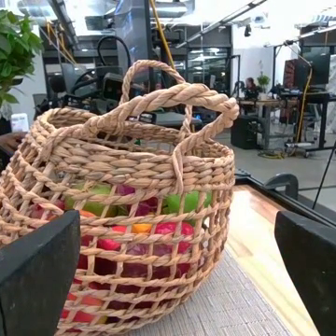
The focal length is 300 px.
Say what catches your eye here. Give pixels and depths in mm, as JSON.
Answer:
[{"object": "basket", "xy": [129, 205], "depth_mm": 275}]

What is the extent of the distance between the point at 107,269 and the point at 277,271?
277 millimetres

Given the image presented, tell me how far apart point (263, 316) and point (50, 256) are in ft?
1.126

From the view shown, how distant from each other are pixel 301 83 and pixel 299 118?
1.753 feet

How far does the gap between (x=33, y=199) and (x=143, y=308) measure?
14.7 centimetres

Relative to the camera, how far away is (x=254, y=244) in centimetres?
51.7

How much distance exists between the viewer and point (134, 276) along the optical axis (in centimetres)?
27.9

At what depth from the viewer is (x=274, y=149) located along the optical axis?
5.004 meters

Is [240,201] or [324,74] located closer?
[240,201]

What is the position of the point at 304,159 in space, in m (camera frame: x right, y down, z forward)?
(2.048, -0.133, 4.598)

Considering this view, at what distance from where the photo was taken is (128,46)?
4.035 feet

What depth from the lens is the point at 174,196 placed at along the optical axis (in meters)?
0.287

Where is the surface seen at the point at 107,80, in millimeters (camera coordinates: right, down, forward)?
(-127, -181, 620)

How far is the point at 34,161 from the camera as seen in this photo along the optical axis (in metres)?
0.283

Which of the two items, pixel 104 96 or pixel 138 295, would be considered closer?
pixel 138 295

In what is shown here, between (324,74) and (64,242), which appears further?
(324,74)

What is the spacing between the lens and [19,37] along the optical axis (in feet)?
1.754

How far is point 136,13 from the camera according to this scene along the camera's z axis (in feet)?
3.522
